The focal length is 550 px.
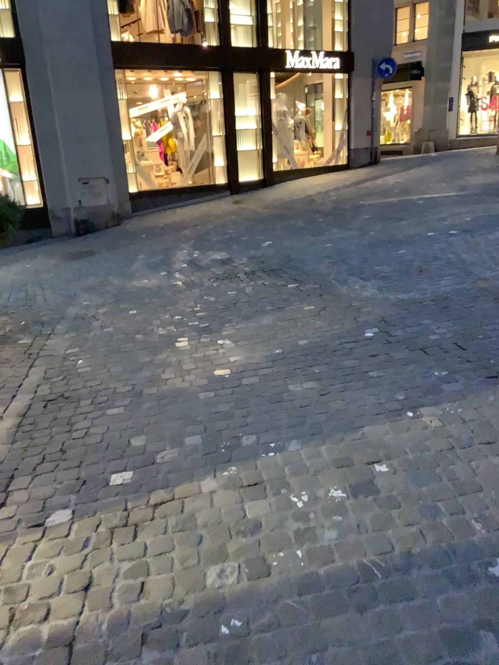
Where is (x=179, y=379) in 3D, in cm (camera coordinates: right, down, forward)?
(-43, 33, 343)

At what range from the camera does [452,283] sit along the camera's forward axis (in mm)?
4641

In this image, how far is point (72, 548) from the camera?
6.54ft

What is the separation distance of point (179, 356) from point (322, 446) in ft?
5.33

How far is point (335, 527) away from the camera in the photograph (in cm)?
192

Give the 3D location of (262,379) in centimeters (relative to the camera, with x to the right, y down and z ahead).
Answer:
(8, 32, 327)

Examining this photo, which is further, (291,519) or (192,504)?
(192,504)

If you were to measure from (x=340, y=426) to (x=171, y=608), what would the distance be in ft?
4.00

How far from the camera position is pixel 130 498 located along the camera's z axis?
2.25m

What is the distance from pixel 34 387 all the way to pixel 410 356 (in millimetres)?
2397

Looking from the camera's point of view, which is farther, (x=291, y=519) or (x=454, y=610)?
(x=291, y=519)

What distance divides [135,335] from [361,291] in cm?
196

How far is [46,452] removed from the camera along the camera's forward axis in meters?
2.73

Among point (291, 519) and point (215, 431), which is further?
point (215, 431)

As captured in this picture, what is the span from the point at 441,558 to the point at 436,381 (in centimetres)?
135

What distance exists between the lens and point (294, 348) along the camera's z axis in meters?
3.70

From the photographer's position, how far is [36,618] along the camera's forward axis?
1.69 m

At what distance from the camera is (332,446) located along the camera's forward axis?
96.2 inches

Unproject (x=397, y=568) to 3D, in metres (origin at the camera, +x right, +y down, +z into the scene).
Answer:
(0.46, 0.75, 1.70)

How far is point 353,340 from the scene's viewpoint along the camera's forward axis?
370 cm

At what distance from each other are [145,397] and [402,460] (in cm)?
156

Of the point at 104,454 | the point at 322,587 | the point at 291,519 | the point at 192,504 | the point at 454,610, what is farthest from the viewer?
the point at 104,454

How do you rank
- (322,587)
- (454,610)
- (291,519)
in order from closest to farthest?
(454,610) → (322,587) → (291,519)
